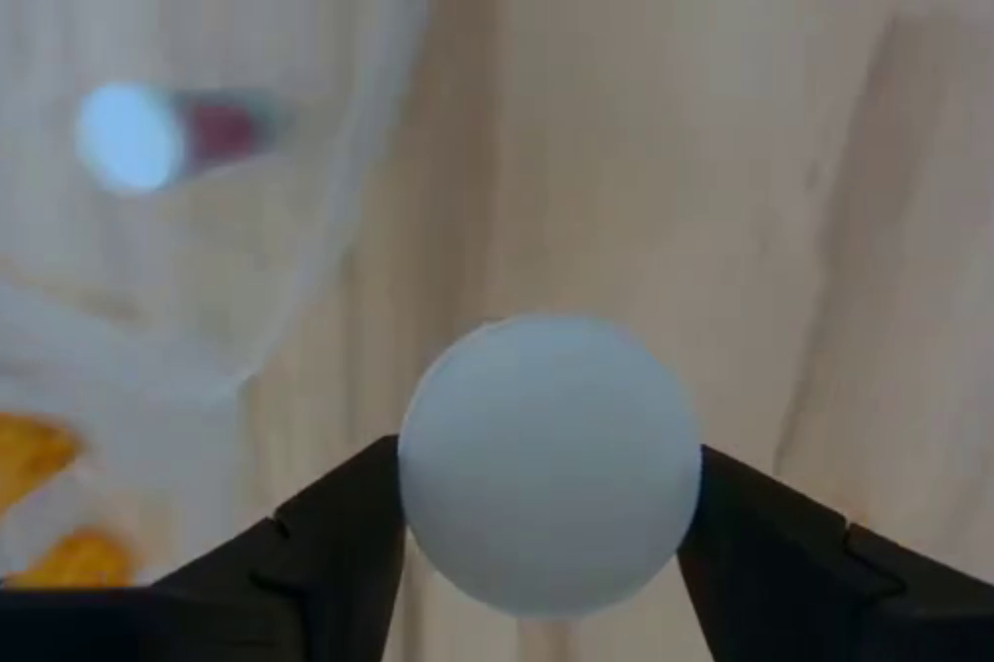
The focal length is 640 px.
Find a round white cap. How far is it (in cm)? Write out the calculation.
Location: (551, 452)
Edges: (400, 465), (699, 465)
Apparent size = 699 - 400 = 299 px
True size ~ 4.3 cm
Distance from the camera = focal length * true size / apparent size = 640 * 4.3 / 299 = 9.2 cm
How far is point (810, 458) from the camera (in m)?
0.24
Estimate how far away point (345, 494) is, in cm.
8.1
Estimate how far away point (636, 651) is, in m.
0.28
